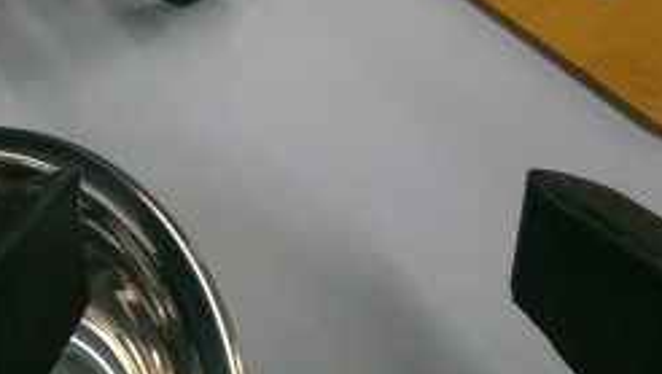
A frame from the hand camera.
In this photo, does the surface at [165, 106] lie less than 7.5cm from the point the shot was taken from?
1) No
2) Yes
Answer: 1) No
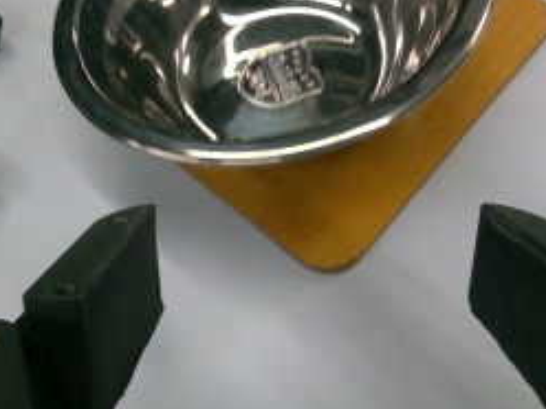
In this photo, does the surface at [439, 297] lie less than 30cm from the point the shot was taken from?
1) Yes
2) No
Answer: 1) Yes
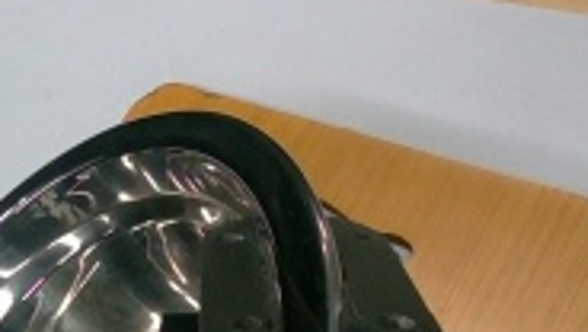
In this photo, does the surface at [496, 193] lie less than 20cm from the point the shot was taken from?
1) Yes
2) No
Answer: 1) Yes
